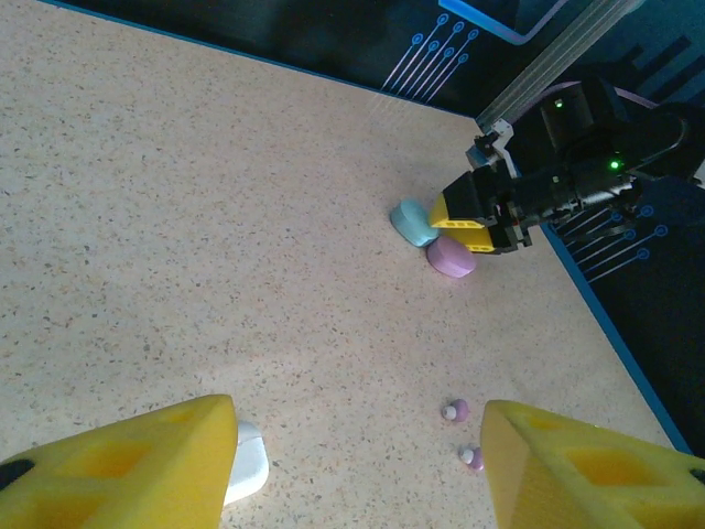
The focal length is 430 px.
- The spot at x=78, y=454 or the spot at x=388, y=506: which one is farther away from the camera?
- the spot at x=388, y=506
- Which is the more distant of the spot at x=19, y=295 and the spot at x=370, y=31?
- the spot at x=370, y=31
- Camera-to-spot at x=15, y=365 range (centimetres)?
- 24.4 centimetres
- farther from camera: the spot at x=517, y=514 or the spot at x=501, y=174?
- the spot at x=501, y=174
